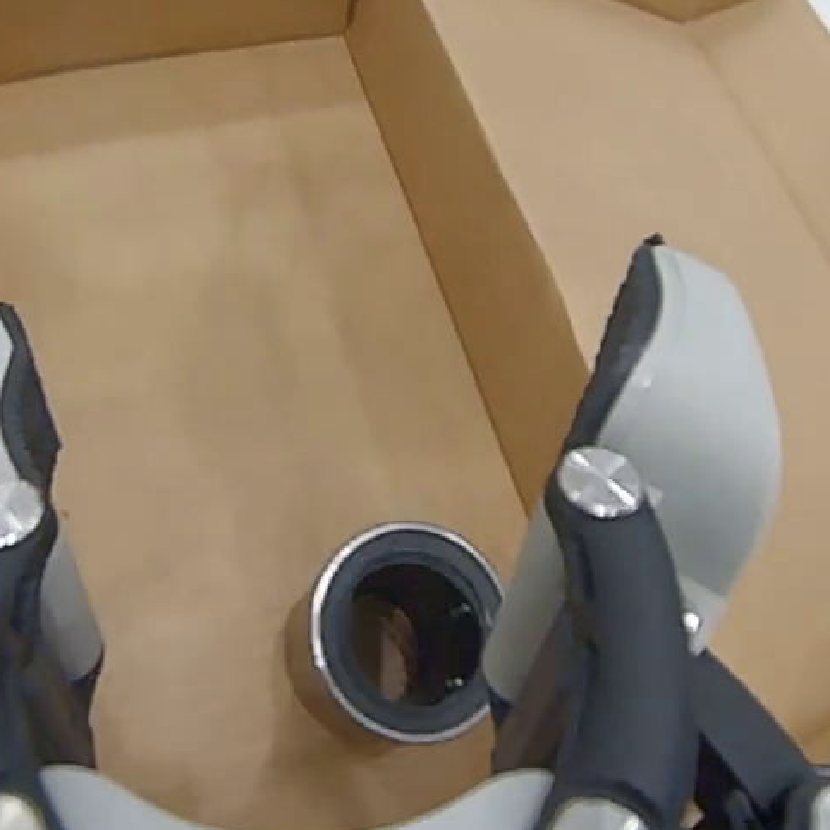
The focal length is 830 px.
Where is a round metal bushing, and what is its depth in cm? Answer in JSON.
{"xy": [389, 633], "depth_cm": 24.6}
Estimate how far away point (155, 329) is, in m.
0.302
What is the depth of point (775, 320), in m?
0.314
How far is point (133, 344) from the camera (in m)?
0.298
